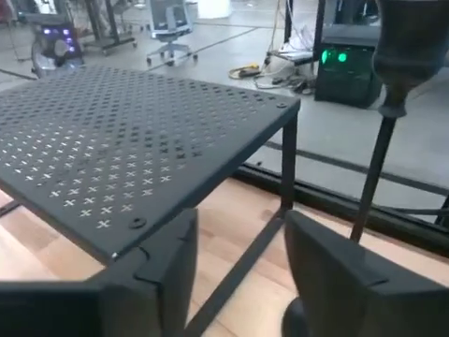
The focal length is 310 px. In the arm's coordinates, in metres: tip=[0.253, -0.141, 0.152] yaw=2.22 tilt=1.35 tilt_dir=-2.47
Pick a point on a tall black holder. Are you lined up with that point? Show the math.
Tall black holder: at (420, 21)
Where the gripper would land if lowered straight down: (246, 281)
Error right in the image ≈ 0.064 m
Error up in the image ≈ 0.032 m
Image right, in the arm's axes = (cos(yaw), sin(yaw)) = (cos(2.22), sin(2.22)) = (-0.605, 0.797)
Image up, in the arm's axes = (-sin(yaw), cos(yaw)) = (-0.797, -0.605)
Move = error right * image right + error up * image up = 0.064 * (-0.605, 0.797) + 0.032 * (-0.797, -0.605) = (-0.064, 0.032) m
Goal = tip + move = (0.253, -0.141) + (-0.064, 0.032) = (0.189, -0.109) m
Length of the move = sqrt((-0.064)^2 + 0.032^2) = 0.072 m
Lined up (within 0.02 m)? 0.072 >= 0.02, so no
